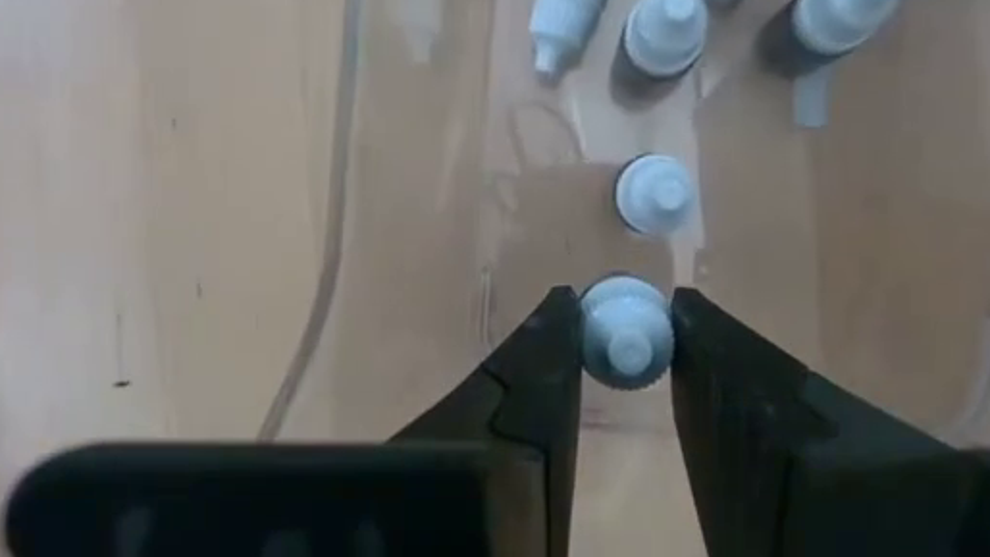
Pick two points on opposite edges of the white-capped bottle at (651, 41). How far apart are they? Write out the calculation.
Real size ≈ 1.9 cm
Endpoints: (623, 33), (699, 55)
Apparent size = √((699 − 623)² + (55 − 33)²) = 79 px
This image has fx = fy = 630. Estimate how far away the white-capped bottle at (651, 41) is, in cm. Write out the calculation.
Distance = focal length × real size / apparent size = 630 × 1.9 / 79 = 15.2 cm
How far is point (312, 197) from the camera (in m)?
0.180
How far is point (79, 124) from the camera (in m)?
0.179
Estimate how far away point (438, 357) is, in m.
0.182
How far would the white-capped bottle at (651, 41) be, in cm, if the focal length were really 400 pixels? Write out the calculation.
Distance = focal length × real size / apparent size = 400 × 1.9 / 79 = 9.6 cm
